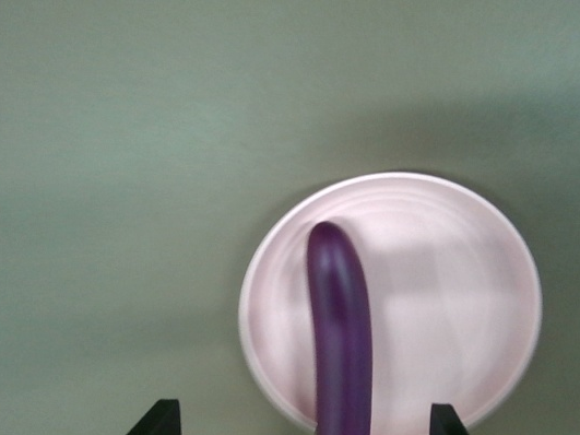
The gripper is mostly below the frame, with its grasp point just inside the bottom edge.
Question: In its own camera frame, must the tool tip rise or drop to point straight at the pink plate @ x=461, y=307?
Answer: Up.

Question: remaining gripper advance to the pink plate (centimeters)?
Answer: Approx. 13.6 centimetres.

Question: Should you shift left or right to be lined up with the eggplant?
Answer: Right.

